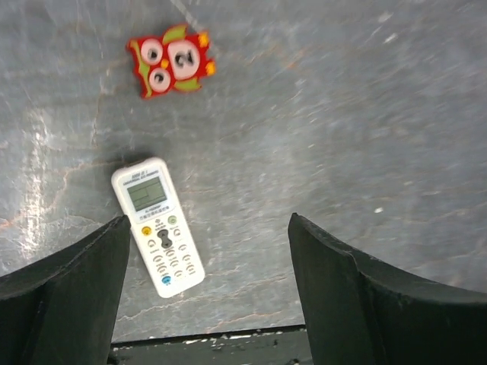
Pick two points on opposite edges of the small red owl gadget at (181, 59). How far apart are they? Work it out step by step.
Real span ≈ 6.4 cm
Endpoints: (135, 73), (206, 52)
Span in the image = √((206 - 135)² + (73 - 52)²) = 74 px
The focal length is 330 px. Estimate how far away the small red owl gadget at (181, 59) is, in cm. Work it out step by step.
Distance = focal length · real span / span in the image = 330 · 6.4 / 74 = 28.5 cm
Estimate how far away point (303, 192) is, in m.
0.37
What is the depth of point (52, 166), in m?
0.28
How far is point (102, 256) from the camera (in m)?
0.11
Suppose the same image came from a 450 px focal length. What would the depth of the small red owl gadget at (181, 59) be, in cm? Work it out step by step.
Distance = focal length · real span / span in the image = 450 · 6.4 / 74 = 38.9 cm
